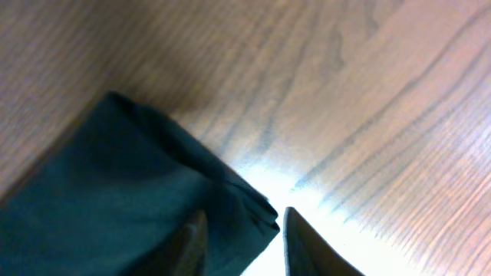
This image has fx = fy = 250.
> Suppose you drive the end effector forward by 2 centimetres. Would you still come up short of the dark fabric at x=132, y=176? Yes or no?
yes
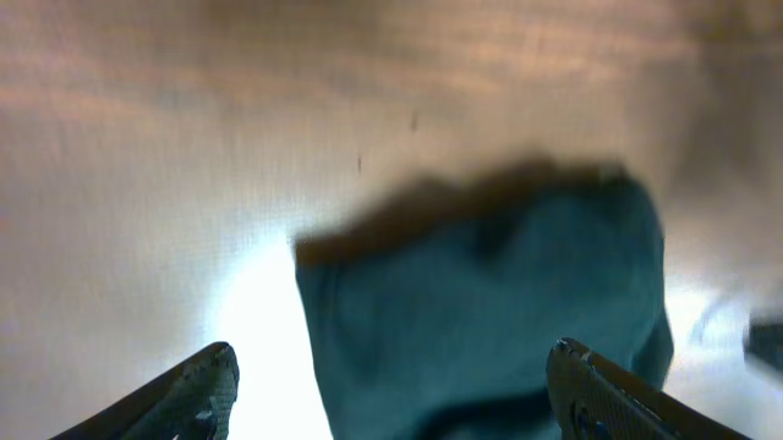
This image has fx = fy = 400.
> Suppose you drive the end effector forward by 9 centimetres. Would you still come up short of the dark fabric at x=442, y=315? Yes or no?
yes
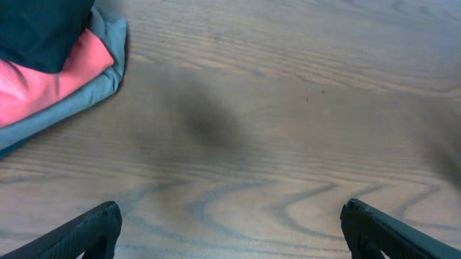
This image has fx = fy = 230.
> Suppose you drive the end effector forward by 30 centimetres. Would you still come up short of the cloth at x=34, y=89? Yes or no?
no
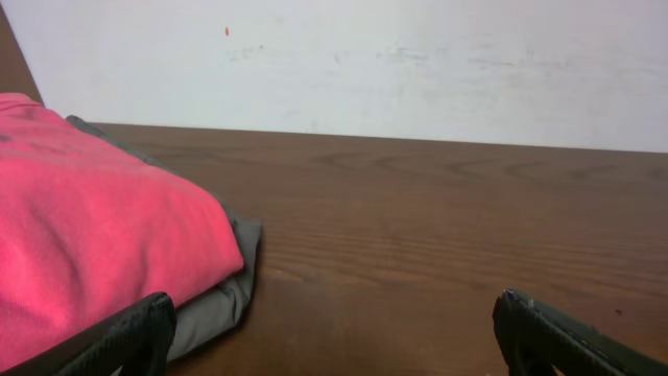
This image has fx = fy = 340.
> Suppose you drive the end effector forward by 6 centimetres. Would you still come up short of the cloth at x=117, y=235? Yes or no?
yes
